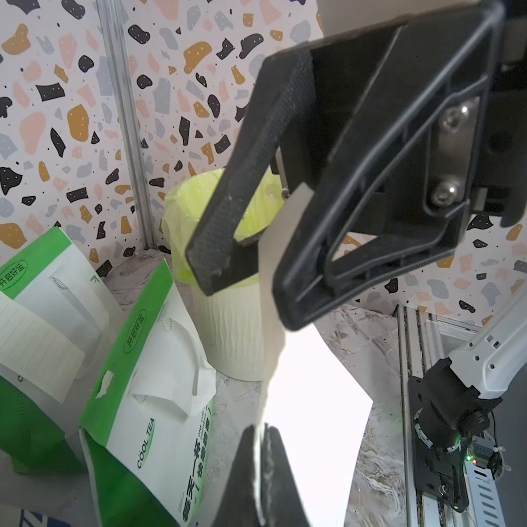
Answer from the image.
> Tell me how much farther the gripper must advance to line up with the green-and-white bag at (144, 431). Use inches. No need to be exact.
5
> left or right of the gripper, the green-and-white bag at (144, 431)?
left
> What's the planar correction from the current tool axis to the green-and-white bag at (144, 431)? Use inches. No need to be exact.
left by 4, down by 6
